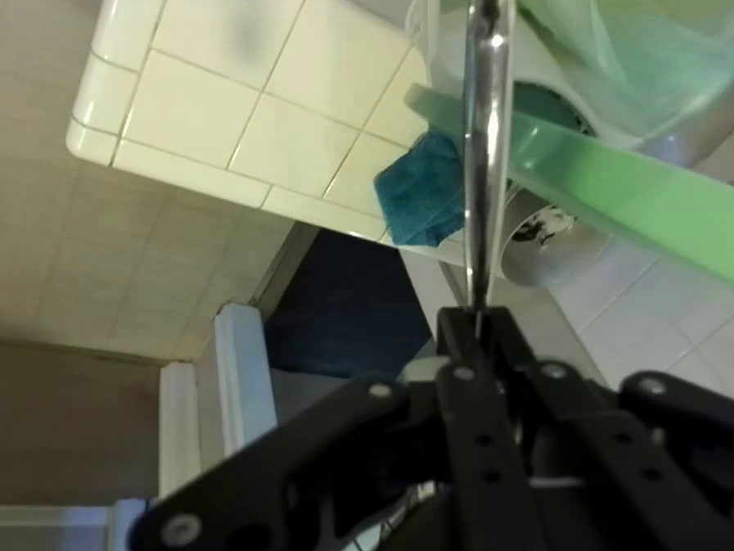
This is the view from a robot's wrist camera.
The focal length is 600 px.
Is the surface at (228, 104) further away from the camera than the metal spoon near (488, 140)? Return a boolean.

True

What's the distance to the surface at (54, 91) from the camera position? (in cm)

About 151.0 cm.

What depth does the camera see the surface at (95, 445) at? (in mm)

About 2587 mm.

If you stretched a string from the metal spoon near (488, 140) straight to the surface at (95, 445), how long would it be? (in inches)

About 111.0 in.

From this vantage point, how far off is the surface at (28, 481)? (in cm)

About 263.9 cm.

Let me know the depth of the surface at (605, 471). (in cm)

About 9.0 cm.

